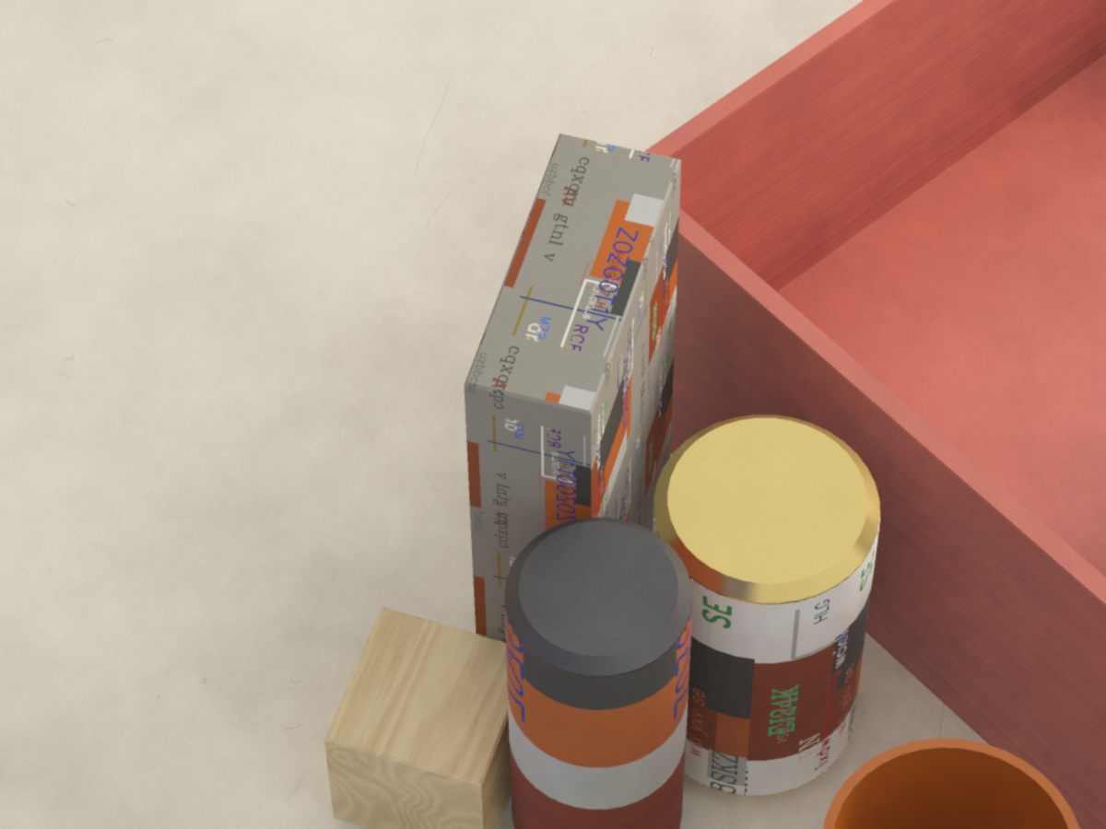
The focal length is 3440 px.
What depth does the camera see the can at pixel x=597, y=678 at?
Answer: 0.96 m.
Let me know the depth of the cube at pixel x=422, y=729.
Answer: 1.04 m.
Do you think the point at x=810, y=683 or the point at x=1079, y=10 is closer to the camera?
Answer: The point at x=810, y=683.
Depth to the box at pixel x=574, y=361, please.
Answer: 0.95 m.
From where the camera stands, is the point at x=631, y=114 or the point at x=712, y=785 closer?
Answer: The point at x=712, y=785.
